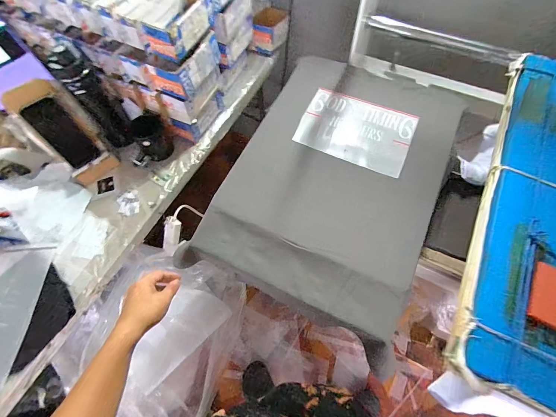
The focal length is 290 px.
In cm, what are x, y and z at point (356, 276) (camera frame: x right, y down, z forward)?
(14.2, 12.2, 52.4)

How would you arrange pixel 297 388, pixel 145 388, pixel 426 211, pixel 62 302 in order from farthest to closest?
pixel 145 388, pixel 62 302, pixel 426 211, pixel 297 388

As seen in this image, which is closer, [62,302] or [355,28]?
[62,302]

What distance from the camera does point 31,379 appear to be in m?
0.619

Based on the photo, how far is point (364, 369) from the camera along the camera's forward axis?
1.259 m

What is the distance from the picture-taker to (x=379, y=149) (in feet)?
2.143

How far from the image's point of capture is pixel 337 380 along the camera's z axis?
1.242 metres

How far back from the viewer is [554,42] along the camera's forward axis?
723 millimetres

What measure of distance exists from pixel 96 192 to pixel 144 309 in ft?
1.602

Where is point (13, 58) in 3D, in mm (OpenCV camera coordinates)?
(-745, -423, 820)

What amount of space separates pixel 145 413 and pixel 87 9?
0.954 metres

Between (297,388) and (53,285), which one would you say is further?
(53,285)

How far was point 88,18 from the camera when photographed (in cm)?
65.4

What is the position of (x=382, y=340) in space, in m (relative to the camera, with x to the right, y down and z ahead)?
(0.180, 0.229, 0.503)

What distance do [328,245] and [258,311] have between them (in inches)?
36.06

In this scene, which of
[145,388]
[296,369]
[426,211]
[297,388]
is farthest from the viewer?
[296,369]

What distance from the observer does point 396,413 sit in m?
1.184

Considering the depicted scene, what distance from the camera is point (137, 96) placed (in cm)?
77.9

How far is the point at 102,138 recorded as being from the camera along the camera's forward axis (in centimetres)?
81.4

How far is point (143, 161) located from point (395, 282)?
27.67 inches

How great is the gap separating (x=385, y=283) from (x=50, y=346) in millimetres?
713

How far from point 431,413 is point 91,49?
169.9 centimetres
